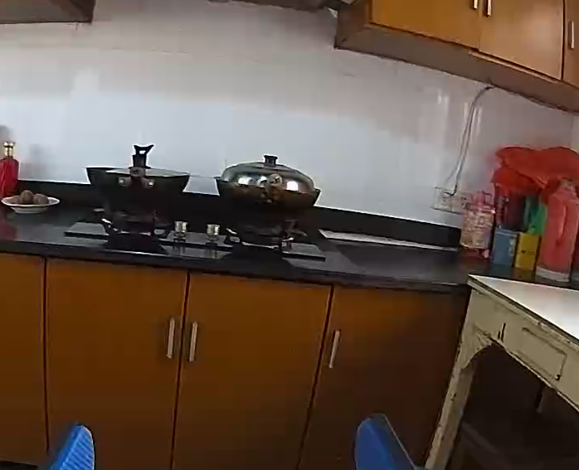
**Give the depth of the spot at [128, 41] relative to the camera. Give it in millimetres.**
about 1684 millimetres

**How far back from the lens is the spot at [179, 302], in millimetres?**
about 1280 millimetres

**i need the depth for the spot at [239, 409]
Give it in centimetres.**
about 136.2 centimetres

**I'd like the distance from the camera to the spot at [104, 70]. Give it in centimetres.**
about 168.5 centimetres

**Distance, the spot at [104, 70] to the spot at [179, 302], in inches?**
about 37.2 inches

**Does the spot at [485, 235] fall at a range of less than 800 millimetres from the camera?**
nope

